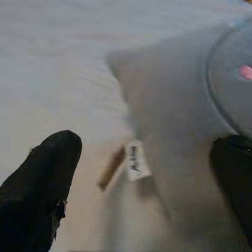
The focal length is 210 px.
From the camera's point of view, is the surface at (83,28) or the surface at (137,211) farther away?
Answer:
The surface at (83,28) is more distant.
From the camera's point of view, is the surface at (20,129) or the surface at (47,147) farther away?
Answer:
The surface at (20,129) is more distant.
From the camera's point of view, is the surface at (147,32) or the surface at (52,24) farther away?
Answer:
The surface at (52,24) is more distant.
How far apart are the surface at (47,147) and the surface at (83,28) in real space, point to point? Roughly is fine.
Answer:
Looks like 0.39 metres.
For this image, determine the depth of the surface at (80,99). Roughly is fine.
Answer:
Close to 0.31 metres.
